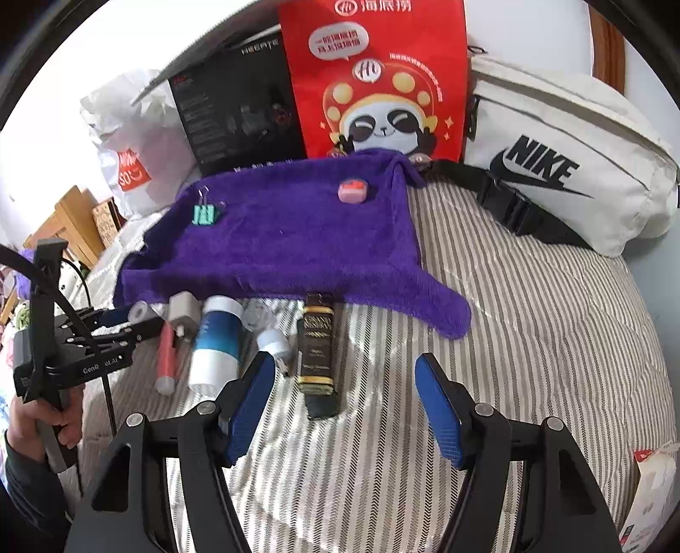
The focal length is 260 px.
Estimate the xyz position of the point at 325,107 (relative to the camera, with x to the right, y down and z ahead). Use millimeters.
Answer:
(-27, -241, 286)

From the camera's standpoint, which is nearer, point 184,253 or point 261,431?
point 261,431

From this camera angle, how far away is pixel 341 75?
0.248 metres

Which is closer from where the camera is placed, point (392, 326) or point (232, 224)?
point (392, 326)

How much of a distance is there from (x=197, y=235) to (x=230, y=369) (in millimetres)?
226

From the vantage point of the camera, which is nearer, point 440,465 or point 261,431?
point 440,465

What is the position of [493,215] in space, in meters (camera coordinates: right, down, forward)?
(0.179, -0.089, 0.271)

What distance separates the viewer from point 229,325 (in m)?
0.184

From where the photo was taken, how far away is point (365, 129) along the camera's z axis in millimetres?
302

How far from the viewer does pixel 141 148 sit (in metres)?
0.275

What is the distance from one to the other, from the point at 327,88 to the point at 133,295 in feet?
1.175

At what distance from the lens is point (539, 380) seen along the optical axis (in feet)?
0.486

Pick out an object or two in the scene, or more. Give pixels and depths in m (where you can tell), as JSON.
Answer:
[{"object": "small clear bottle", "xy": [274, 340]}, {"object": "balm stick", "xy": [217, 340], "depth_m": 0.171}, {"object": "white packet", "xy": [650, 481]}, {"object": "black box", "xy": [317, 349], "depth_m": 0.172}]

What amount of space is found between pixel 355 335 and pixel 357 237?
109mm

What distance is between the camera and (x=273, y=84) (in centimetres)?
27.3

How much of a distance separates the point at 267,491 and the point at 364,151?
37.9 centimetres

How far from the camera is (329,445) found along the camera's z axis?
147 millimetres

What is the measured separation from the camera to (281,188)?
34.3 centimetres
